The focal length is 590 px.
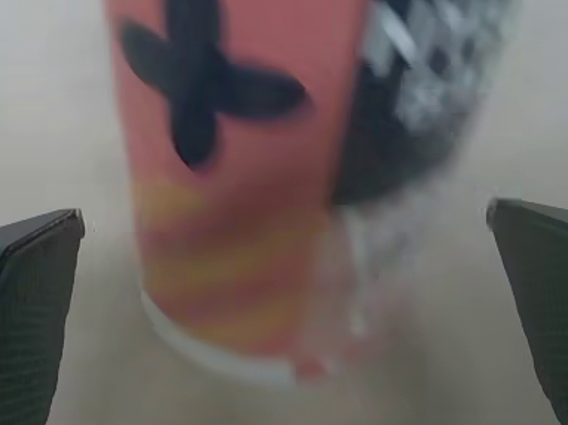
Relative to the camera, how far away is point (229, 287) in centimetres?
11.0

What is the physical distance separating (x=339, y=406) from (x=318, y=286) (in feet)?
0.117

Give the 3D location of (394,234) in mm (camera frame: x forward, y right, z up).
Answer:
(109, 20, -4)

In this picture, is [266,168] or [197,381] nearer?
[266,168]

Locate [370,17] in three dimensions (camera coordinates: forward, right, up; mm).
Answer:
(76, 11, 25)

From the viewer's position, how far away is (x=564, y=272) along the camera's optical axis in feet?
0.274

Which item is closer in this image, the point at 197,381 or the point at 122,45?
the point at 122,45

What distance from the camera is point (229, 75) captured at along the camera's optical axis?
83mm

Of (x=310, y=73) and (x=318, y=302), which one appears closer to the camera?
(x=310, y=73)

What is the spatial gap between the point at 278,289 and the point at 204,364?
32mm

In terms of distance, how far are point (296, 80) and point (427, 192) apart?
0.038 metres

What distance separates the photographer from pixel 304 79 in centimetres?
8.2

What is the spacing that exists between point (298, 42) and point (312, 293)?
0.051 m

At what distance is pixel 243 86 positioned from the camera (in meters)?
0.083

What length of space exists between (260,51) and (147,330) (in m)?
0.077

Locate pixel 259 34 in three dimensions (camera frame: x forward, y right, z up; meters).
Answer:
(0.078, -0.003, 0.024)

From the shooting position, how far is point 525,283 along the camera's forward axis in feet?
0.313

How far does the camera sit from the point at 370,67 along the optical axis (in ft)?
0.266

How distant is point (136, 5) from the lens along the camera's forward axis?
0.274ft

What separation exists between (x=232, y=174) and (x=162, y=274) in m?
0.034

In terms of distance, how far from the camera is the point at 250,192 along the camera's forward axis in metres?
0.095
